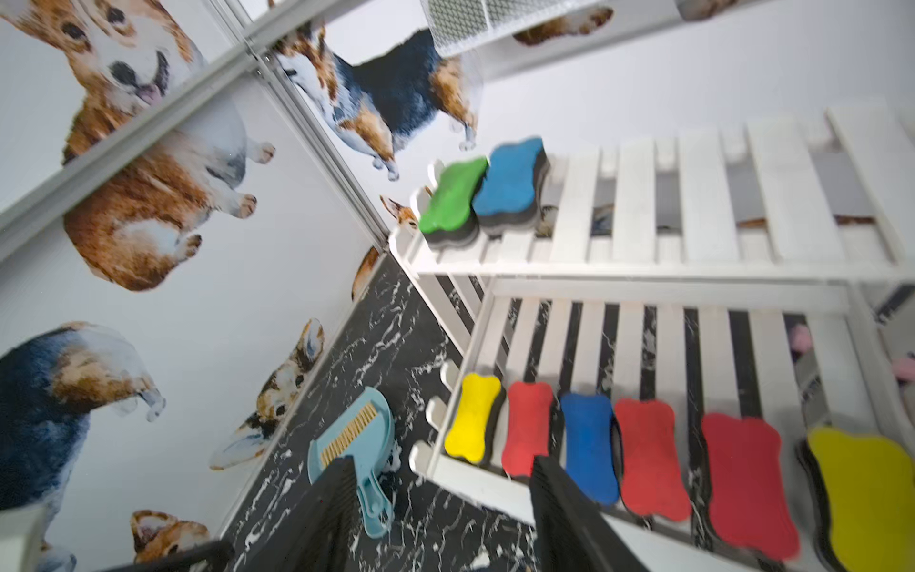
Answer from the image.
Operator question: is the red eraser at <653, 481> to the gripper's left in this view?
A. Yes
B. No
B. No

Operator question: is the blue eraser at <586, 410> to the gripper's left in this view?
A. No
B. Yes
A. No

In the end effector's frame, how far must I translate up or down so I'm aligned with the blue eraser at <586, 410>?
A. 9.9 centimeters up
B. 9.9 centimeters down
B. 9.9 centimeters down

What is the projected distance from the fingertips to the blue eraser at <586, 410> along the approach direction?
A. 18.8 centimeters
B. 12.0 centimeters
B. 12.0 centimeters

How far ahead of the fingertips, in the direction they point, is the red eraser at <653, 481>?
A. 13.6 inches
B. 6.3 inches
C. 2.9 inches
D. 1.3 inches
C. 2.9 inches

